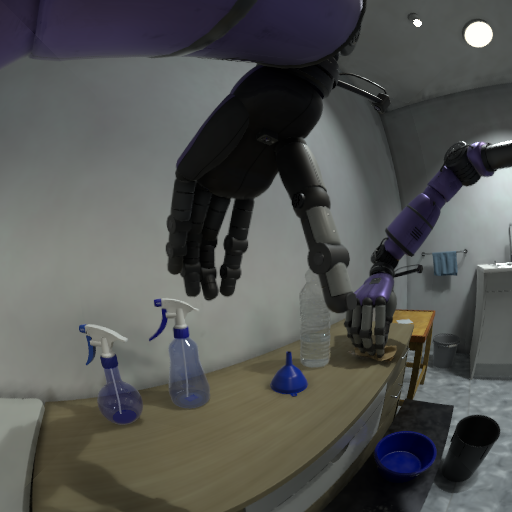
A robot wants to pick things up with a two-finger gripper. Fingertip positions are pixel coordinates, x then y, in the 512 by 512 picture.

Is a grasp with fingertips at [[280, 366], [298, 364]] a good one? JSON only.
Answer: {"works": true}

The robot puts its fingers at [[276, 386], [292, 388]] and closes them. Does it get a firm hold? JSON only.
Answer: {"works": false, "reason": "slips"}

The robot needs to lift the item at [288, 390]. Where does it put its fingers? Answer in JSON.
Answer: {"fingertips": [[278, 367], [299, 365]]}

